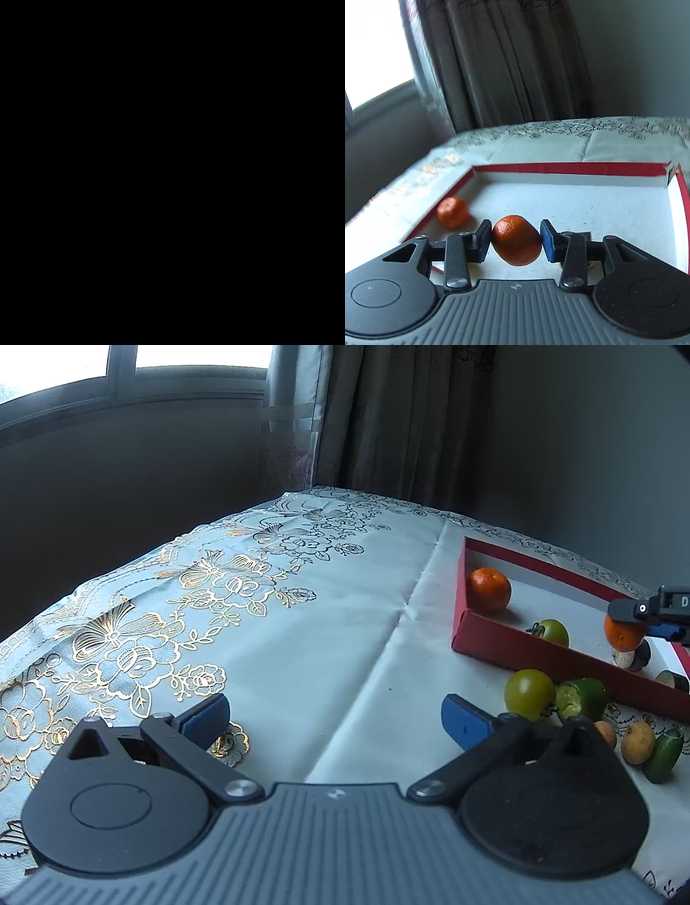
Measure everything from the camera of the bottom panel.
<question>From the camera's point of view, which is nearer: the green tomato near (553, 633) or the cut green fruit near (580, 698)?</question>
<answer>It's the cut green fruit.</answer>
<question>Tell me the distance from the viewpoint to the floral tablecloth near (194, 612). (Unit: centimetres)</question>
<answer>23.1 cm.</answer>
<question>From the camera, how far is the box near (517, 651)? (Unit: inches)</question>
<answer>That's 7.9 in.</answer>
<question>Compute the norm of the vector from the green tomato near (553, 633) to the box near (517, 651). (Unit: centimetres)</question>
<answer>Just about 3.8 cm.</answer>
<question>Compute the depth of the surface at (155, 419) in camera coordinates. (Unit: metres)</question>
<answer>It's roughly 0.533 m from the lens.</answer>
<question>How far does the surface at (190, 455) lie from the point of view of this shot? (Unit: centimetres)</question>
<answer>I'd estimate 63.1 cm.</answer>
